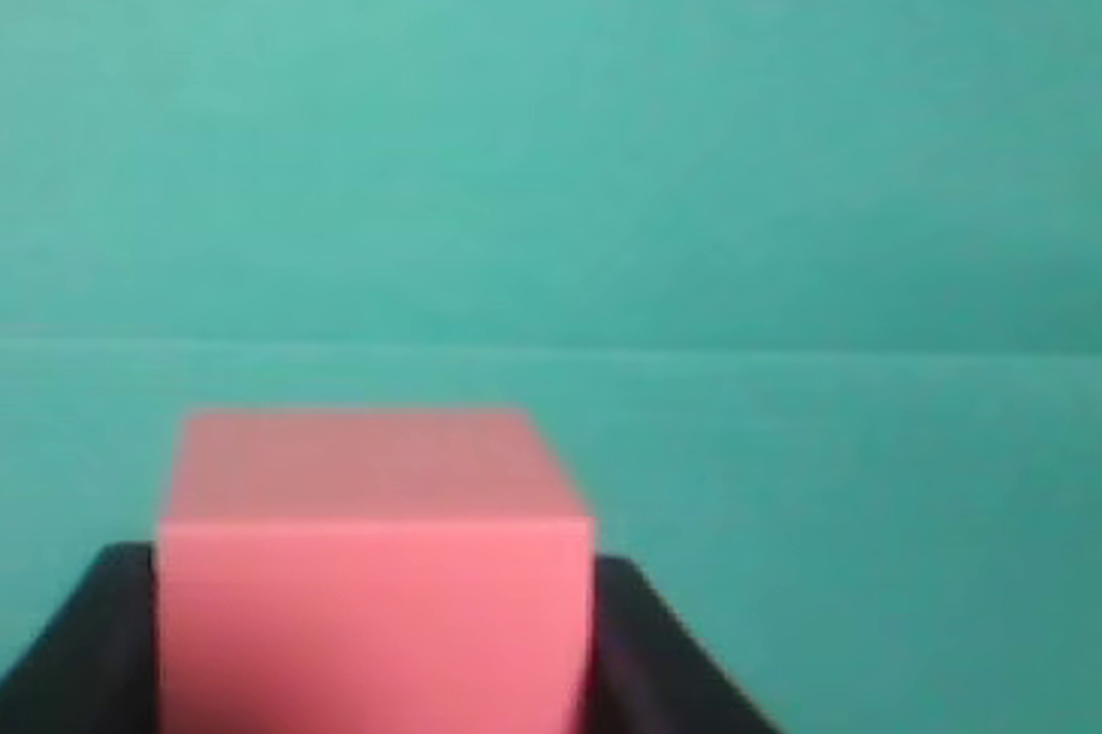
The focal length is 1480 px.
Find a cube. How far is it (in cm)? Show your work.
Position in the image: (375, 575)
Endpoints: (161, 666), (584, 666)
Size in the image = 584 − 161 = 423 px
Physical size ≈ 2.9 cm
Depth = focal length × physical size / size in the image = 1480 × 2.9 / 423 = 10.1 cm
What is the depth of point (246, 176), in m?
0.234
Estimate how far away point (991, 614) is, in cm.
25.2
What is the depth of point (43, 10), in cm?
22.8
